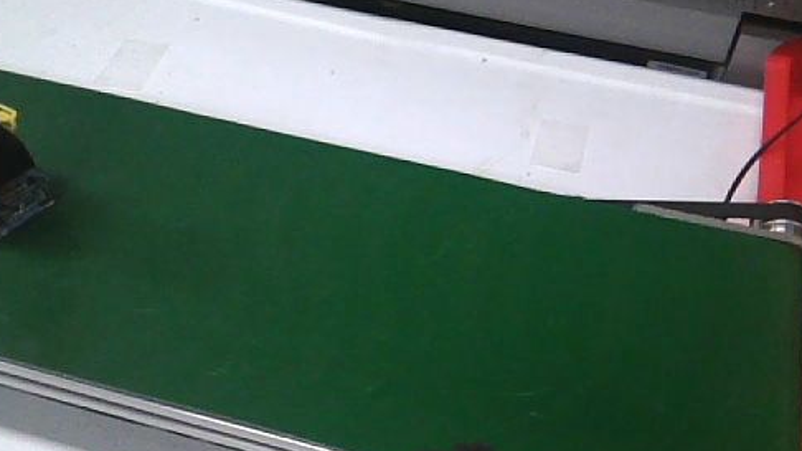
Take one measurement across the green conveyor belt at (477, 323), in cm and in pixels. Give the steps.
Physical span ≈ 31.4 cm
Edge pixels: (58, 206), (798, 413)
Apparent span = √((798 - 58)² + (413 - 206)²) = 768 px
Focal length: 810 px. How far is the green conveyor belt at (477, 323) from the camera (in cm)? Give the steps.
Distance = focal length · physical span / apparent span = 810 · 31.4 / 768 = 33.1 cm
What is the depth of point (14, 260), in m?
0.34
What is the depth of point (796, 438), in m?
0.30
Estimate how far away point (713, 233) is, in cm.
35.3
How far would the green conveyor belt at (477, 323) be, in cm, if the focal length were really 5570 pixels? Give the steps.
Distance = focal length · physical span / apparent span = 5570 · 31.4 / 768 = 227.7 cm
